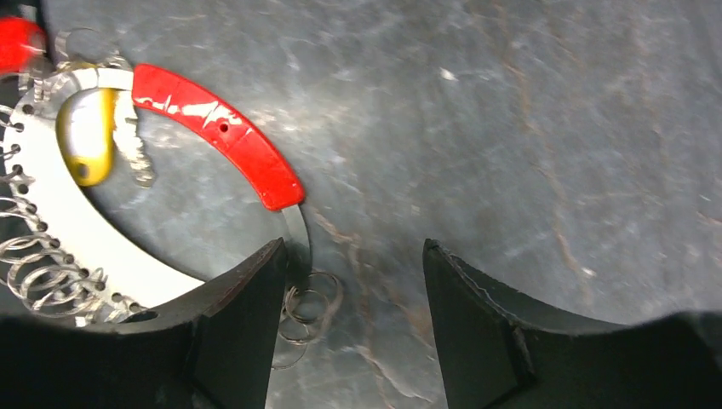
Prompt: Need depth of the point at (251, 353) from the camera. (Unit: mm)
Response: Close to 100 mm.

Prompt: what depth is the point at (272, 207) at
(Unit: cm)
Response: Roughly 15.2 cm from the viewpoint.

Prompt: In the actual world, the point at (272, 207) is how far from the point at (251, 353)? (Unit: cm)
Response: roughly 6.6 cm

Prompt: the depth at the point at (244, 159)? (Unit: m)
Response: The depth is 0.150 m.

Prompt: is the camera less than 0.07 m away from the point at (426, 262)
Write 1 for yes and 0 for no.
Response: 0

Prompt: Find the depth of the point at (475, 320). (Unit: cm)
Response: That's 8.5 cm.

